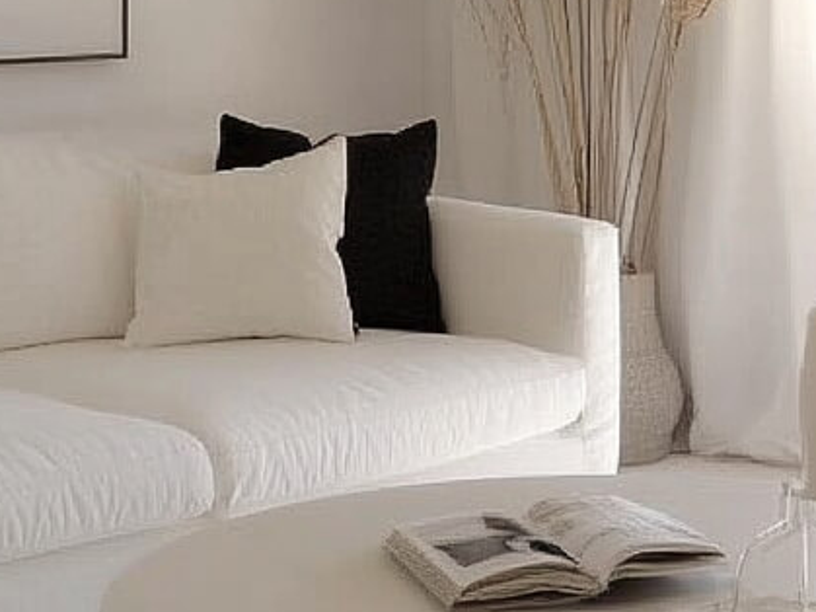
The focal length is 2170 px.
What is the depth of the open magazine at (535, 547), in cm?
245.1
